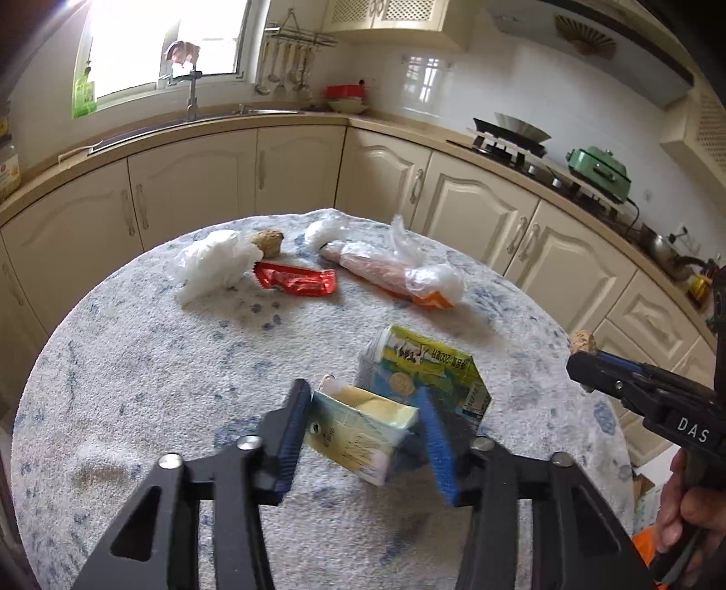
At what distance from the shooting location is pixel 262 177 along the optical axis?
2.790 ft

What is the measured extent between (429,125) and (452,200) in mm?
759

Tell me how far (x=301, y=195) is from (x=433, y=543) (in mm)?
1156

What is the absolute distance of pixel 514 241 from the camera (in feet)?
2.750

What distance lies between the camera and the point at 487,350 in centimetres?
23.6

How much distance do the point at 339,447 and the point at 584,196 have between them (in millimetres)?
1237

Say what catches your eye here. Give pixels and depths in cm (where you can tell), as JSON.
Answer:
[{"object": "red wrapper", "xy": [295, 282], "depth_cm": 24.2}, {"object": "crushed milk carton", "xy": [408, 400]}, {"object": "white plastic bag", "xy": [213, 268], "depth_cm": 21.1}, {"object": "round table", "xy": [135, 363], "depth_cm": 15.9}, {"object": "stove", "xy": [507, 140], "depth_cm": 77.2}]

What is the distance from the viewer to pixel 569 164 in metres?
0.683

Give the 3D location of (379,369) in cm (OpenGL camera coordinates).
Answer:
(0.7, -2.3, -12.8)

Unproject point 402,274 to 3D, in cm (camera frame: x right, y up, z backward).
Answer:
(3.4, 3.9, -25.1)

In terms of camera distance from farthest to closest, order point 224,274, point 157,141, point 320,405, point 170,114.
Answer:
point 170,114 → point 157,141 → point 224,274 → point 320,405

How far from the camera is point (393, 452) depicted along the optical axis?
0.093 m

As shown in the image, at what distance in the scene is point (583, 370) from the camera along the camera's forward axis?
0.428 feet

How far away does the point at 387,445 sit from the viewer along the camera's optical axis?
9.3cm

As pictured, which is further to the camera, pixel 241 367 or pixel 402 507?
pixel 241 367

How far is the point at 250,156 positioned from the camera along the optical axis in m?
0.761

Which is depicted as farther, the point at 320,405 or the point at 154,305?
the point at 154,305

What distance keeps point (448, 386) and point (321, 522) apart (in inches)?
3.84
